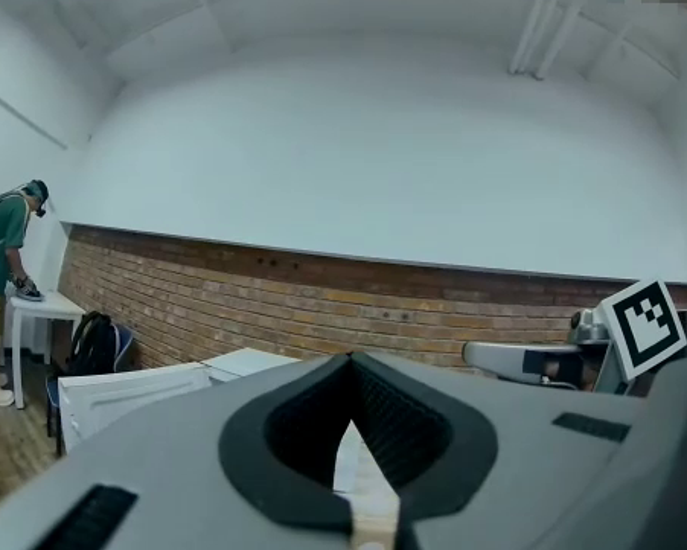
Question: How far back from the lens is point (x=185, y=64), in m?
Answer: Approximately 1.311 metres.

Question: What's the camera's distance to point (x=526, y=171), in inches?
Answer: Roughly 34.8 inches from the viewpoint.

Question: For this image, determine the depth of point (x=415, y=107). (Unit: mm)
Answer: I'd estimate 989 millimetres.

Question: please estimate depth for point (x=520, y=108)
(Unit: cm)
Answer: Approximately 92.5 centimetres.

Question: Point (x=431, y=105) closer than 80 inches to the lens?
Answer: Yes

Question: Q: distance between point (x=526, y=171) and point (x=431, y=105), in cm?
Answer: 59.7 centimetres or so.

